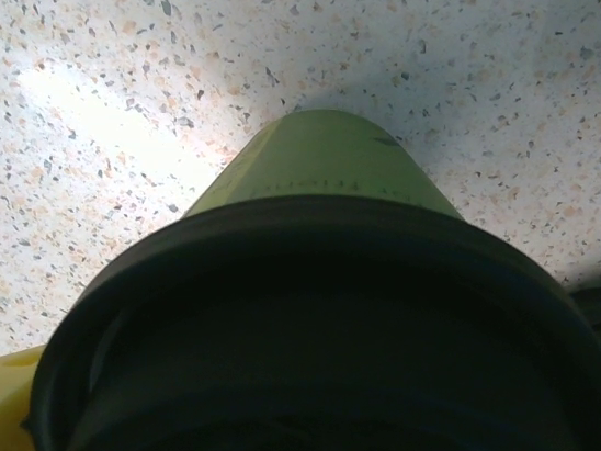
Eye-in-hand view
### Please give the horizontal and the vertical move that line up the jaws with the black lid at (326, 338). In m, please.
right: 0.002, up: 0.039

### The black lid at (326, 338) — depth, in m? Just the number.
0.045

